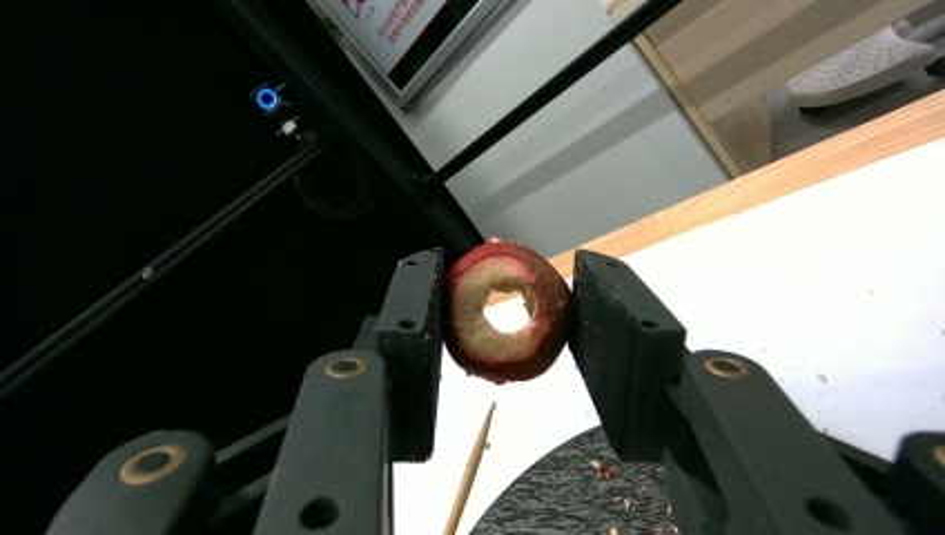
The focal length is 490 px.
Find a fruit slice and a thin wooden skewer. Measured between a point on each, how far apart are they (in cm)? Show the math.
Fruit slice: pixel (500, 355), depth ~ 10.2 cm
Thin wooden skewer: pixel (460, 498), depth ~ 33.4 cm
Offset in the image plane ~ 14.2 cm
Depth offset = 33.4 - 10.2 = 23.2 cm
Total distance = sqrt(offset in the image plane**2 + depth offset**2) = sqrt(14.2**2 + 23.2**2) = 27.2 cm
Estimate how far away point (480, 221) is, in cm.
175.9
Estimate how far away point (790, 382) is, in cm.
22.2
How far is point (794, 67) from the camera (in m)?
1.169
